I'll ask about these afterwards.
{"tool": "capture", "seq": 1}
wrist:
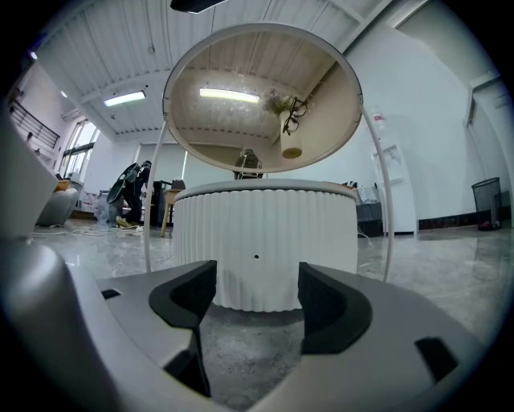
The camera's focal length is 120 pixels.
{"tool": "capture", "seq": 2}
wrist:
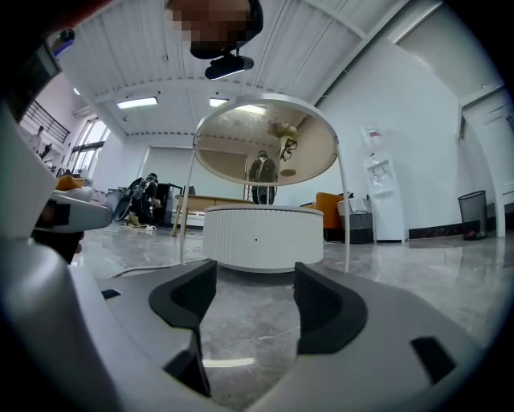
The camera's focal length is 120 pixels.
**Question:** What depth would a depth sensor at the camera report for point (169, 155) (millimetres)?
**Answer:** Approx. 3388mm

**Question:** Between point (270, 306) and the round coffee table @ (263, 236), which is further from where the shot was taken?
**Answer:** The round coffee table @ (263, 236)

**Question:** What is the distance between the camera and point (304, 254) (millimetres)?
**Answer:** Approx. 276mm

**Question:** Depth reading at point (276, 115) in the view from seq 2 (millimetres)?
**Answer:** Approx. 280mm

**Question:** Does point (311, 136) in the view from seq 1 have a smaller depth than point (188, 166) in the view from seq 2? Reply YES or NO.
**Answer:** YES

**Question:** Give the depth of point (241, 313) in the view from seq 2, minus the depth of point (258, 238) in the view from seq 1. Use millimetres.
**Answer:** 26mm

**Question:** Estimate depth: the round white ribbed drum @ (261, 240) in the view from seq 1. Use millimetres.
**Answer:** Approx. 134mm

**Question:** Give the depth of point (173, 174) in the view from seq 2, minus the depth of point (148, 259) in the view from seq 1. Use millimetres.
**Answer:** 3150mm

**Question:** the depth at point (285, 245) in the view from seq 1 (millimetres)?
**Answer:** Approx. 131mm

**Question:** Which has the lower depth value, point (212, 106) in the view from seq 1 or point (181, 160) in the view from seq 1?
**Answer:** Point (212, 106) in the view from seq 1

